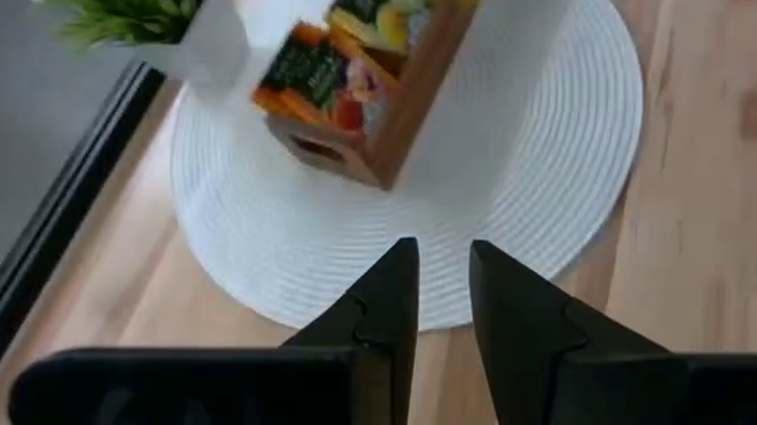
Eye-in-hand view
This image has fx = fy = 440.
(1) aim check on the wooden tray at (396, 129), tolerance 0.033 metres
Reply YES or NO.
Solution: YES
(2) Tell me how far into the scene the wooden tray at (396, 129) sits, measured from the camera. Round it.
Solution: 0.30 metres
